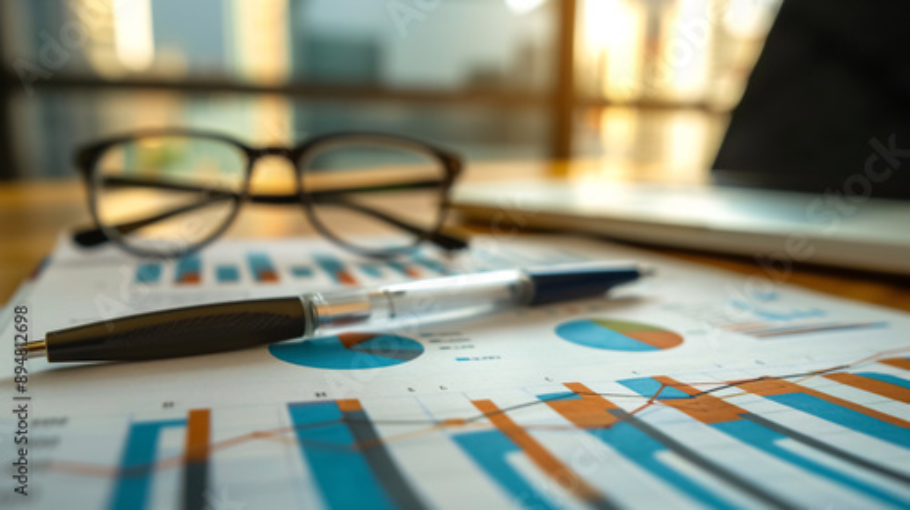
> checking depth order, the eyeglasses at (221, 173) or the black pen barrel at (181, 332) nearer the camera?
the black pen barrel
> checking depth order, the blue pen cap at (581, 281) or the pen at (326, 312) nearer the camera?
the pen
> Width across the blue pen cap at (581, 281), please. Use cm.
0.8 centimeters
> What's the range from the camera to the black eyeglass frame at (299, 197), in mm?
314 millimeters
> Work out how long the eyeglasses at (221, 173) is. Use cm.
13.6 centimeters
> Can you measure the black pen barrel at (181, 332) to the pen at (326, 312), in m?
0.032 meters
